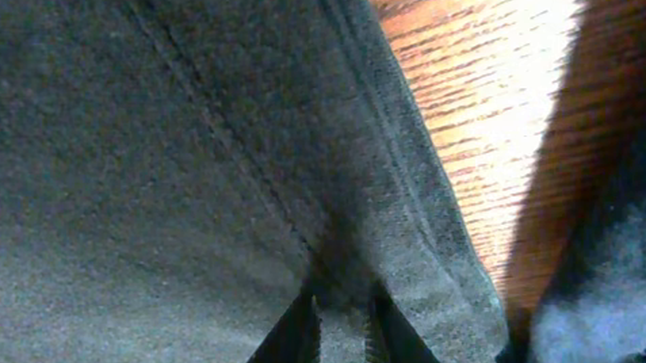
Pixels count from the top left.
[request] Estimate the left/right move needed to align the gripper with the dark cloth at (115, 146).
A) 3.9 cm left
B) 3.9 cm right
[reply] A)
